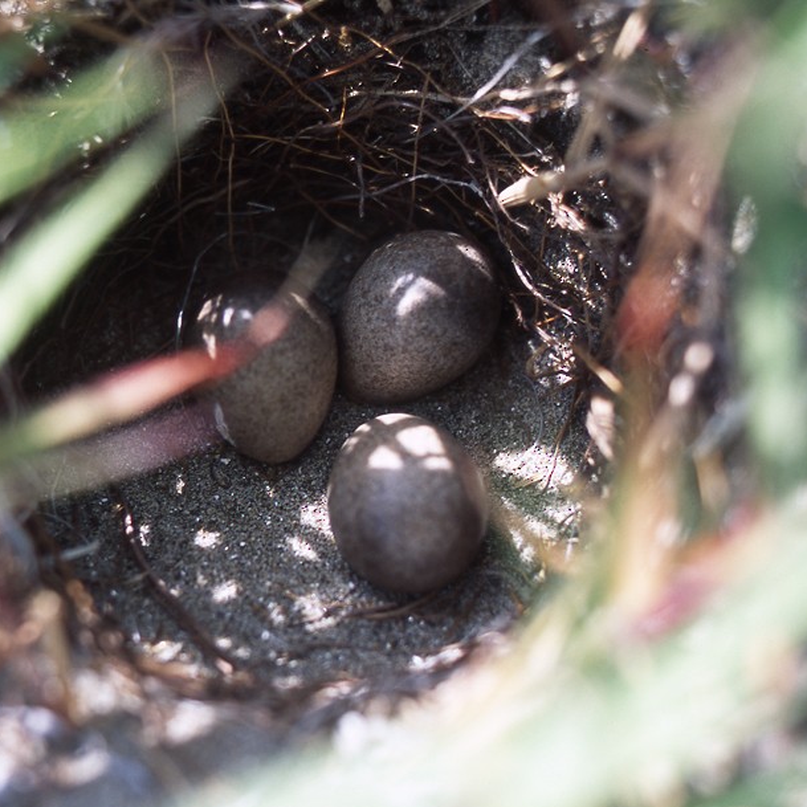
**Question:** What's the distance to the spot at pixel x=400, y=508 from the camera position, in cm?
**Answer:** It's 13.7 centimeters away.

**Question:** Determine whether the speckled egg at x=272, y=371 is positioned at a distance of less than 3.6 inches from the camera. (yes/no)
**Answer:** no

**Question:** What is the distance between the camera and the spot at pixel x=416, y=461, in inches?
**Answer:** Roughly 5.5 inches from the viewpoint.

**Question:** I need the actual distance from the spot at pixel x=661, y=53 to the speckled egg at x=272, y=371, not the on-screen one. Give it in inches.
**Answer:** Approximately 2.2 inches.

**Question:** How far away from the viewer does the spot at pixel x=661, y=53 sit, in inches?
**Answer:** Close to 4.6 inches.

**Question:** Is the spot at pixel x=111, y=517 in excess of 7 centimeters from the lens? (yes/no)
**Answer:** yes

